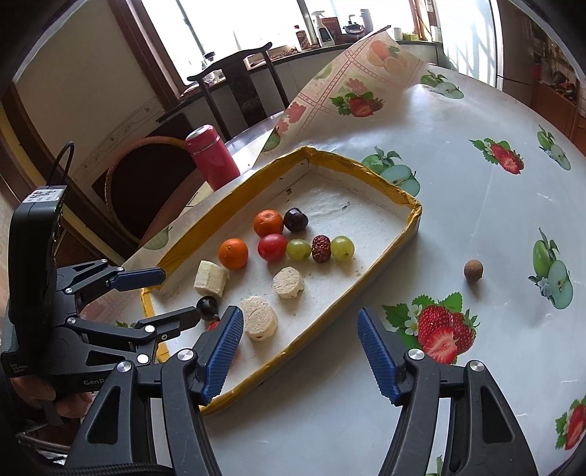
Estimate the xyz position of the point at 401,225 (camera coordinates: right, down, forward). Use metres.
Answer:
(0.113, -0.030, 0.232)

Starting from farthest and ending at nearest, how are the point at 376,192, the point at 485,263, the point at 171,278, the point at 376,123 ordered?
the point at 376,123 > the point at 171,278 > the point at 376,192 > the point at 485,263

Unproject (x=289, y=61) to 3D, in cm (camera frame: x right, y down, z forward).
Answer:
(-5.2, -103.0, 89.2)

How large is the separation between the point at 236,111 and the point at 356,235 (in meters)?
1.144

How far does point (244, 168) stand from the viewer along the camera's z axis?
0.470m

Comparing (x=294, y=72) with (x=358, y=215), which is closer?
(x=358, y=215)

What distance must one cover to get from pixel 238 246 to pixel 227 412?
178 millimetres

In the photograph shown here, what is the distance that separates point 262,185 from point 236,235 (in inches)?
3.00

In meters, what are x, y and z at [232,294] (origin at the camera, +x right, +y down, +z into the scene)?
(-0.075, 0.048, 0.245)

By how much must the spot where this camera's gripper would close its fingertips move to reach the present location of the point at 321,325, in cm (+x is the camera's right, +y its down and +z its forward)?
(1.7, 2.2, 4.5)

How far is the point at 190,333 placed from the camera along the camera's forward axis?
0.750ft

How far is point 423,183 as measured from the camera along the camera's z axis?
238mm

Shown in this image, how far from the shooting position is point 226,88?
90.5cm

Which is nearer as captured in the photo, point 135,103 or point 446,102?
point 446,102

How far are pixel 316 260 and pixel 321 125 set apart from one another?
0.262 meters

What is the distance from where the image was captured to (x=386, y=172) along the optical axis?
0.875 ft

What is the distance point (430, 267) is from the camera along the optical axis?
0.654ft

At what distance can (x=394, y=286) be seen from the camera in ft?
0.664

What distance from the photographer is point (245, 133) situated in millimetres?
596

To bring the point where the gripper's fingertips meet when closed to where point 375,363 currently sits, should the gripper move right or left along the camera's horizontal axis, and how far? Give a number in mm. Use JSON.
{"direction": "right", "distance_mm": 32}

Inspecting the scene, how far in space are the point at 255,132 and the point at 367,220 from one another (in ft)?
1.633

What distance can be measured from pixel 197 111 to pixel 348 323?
1277 millimetres

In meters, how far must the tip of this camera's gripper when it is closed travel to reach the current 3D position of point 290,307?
0.090

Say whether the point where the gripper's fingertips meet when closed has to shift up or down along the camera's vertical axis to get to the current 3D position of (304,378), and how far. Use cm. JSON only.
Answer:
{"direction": "down", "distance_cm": 7.5}

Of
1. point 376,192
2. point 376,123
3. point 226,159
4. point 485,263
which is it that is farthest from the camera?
point 226,159

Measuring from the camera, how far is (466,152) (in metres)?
0.221

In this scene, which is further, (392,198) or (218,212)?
(218,212)
